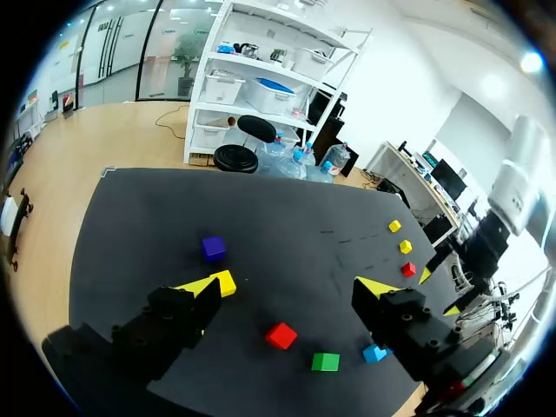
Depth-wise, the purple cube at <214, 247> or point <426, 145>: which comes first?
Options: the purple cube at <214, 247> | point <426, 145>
the purple cube at <214, 247>
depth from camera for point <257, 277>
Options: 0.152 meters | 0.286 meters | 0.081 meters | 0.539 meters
0.286 meters
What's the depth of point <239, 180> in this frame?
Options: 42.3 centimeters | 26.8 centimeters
42.3 centimeters
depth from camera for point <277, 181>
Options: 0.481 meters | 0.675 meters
0.481 meters
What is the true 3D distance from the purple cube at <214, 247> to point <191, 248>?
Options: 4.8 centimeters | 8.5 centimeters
4.8 centimeters
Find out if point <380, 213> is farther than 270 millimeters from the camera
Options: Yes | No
Yes
